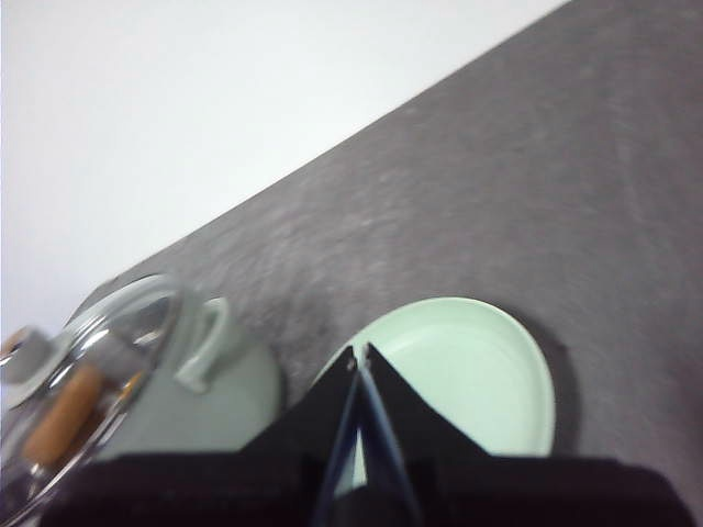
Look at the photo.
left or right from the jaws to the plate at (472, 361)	right
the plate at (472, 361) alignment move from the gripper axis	0.080 m right, then 0.119 m down
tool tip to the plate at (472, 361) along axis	0.184 m
